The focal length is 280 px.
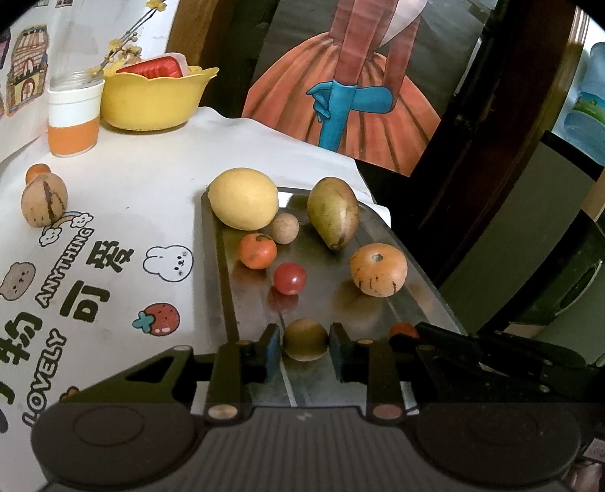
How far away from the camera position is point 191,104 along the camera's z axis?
0.36 meters

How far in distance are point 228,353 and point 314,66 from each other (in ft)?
2.55

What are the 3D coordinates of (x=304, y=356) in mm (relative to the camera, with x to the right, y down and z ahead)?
(0, 53, 151)

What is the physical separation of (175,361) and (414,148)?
0.95 m

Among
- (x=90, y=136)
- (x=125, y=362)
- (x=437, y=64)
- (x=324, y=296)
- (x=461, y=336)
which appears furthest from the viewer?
(x=437, y=64)

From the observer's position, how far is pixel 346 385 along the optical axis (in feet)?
0.55

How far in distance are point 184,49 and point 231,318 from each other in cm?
53.4

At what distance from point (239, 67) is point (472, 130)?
2.499ft

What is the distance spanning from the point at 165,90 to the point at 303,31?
19.34 inches

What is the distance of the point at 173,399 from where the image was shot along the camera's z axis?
60mm

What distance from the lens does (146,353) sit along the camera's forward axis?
0.14 m

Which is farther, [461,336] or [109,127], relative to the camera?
[109,127]

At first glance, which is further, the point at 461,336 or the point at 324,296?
the point at 324,296

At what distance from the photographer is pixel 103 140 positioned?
298 mm

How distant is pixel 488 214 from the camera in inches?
27.07

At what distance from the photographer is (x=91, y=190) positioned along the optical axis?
22.0 cm

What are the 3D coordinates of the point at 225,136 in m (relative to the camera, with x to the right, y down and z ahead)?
(-0.131, -0.206, 0.415)

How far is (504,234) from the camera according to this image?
62.5 cm

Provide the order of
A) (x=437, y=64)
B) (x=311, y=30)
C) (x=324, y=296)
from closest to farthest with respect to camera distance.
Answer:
1. (x=324, y=296)
2. (x=311, y=30)
3. (x=437, y=64)

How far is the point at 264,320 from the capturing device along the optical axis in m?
0.19

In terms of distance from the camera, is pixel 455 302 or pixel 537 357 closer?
pixel 537 357

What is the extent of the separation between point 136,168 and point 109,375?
0.25 metres

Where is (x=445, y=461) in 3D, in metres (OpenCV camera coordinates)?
(0.027, 0.038, 0.038)
